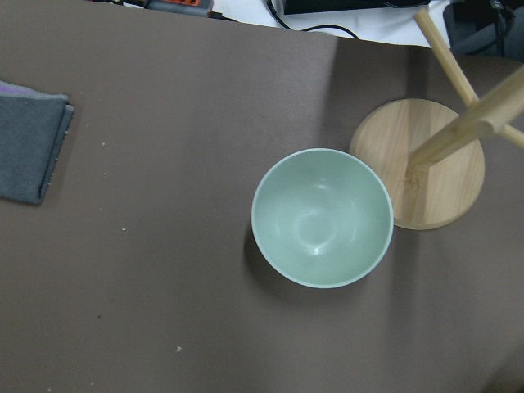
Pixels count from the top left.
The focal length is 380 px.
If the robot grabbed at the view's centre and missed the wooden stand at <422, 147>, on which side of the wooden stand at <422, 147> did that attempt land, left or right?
left
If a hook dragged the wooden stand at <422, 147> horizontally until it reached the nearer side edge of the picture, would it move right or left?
right
